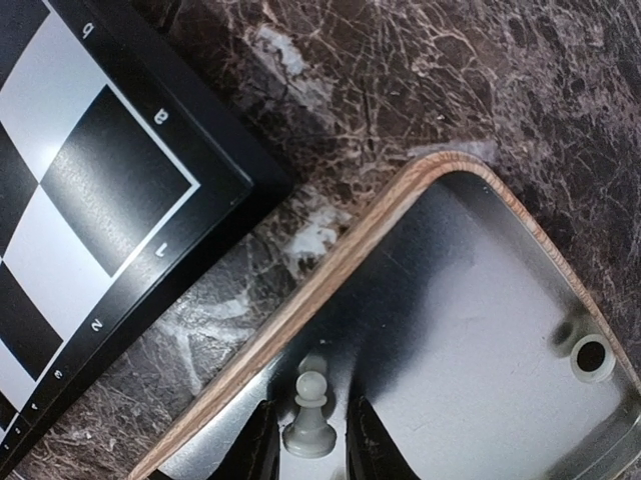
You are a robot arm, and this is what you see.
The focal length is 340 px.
Tell me if the spot at (579, 311) is beyond 17 cm from the camera.
Nope.
The spot at (358, 153) is how far from the camera? Roughly is fine. Reply in plain English.
Along the camera's viewing axis, the spot at (358, 153) is 8 cm out.
From the camera's point of view, which is nearer: the spot at (508, 457) or the spot at (60, 113)? Reply in plain English.
In this photo, of the spot at (508, 457) and the spot at (60, 113), the one closer to the camera is the spot at (60, 113).
Checking: how far is the spot at (356, 38) from the spot at (358, 153)? Roughly is fine. Reply in plain English.
A straight line from the spot at (356, 38) to the spot at (358, 153) would be 3 cm long.
What's the distance to the spot at (363, 233) from the camera position? Roughly is fine. Reply in plain English.
The depth of the spot at (363, 233) is 7 cm.
How far into the scene is the spot at (305, 314), counting from the camera? Roughly is fine. Reply in plain English.
The z-distance from the camera to the spot at (305, 314) is 8 cm.
Quick sanity check: the spot at (356, 38) more than 16 cm out from the camera?
Nope.
